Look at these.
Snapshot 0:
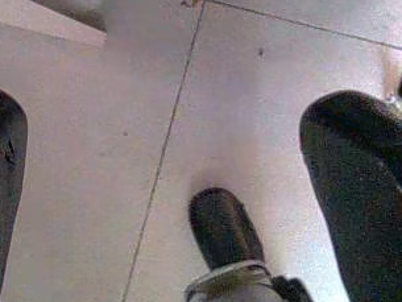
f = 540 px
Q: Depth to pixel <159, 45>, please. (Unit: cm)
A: Around 65.8 cm.
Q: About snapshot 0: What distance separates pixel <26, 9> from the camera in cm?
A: Around 34.2 cm.
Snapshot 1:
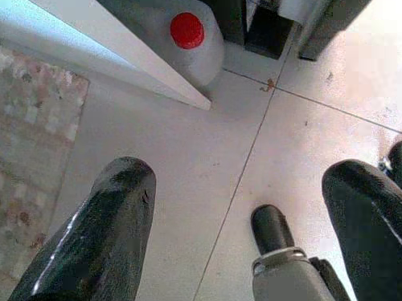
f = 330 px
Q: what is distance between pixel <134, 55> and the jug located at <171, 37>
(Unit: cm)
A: Around 21.4 cm.
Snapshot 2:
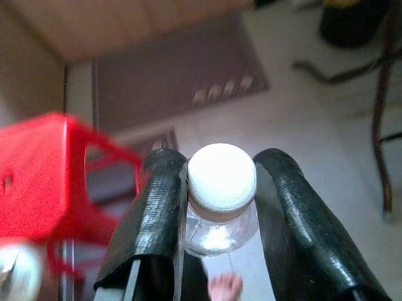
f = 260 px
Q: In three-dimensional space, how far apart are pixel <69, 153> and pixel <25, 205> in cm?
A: Around 10.9 cm.
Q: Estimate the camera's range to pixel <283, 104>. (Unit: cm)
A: Around 92.4 cm.
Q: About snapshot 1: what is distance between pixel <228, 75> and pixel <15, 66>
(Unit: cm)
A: Around 48.4 cm.
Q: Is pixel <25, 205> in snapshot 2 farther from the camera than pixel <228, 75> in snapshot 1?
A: No.
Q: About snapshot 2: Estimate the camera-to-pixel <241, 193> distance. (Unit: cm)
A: Around 8.4 cm.
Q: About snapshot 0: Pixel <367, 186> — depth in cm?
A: Around 8.4 cm.
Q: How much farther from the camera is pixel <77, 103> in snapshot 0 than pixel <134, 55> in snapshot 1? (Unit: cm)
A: 41.1 cm.
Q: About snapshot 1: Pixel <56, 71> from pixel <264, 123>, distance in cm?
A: Around 46.7 cm.
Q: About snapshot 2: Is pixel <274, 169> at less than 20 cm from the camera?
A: Yes.
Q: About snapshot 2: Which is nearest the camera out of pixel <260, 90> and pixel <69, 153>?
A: Pixel <69, 153>.
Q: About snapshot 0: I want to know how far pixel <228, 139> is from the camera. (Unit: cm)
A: Around 67.3 cm.
